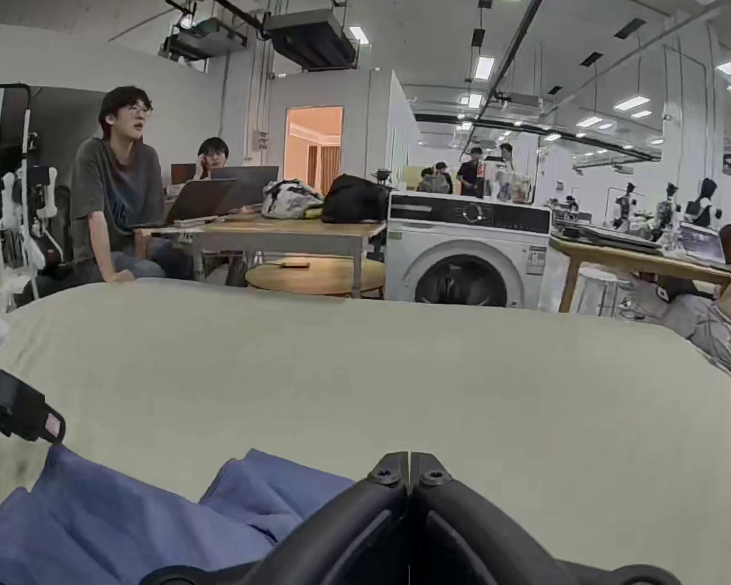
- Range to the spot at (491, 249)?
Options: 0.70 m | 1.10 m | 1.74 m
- 1.10 m
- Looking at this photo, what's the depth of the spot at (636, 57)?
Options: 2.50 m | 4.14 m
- 4.14 m
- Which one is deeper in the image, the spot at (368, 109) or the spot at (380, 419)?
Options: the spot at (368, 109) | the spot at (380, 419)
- the spot at (368, 109)
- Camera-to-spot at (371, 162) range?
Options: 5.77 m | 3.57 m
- 5.77 m
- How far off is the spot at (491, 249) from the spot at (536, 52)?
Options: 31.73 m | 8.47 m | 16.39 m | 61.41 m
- 8.47 m
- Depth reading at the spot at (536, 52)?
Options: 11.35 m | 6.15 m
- 6.15 m
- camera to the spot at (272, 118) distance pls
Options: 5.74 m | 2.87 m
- 5.74 m
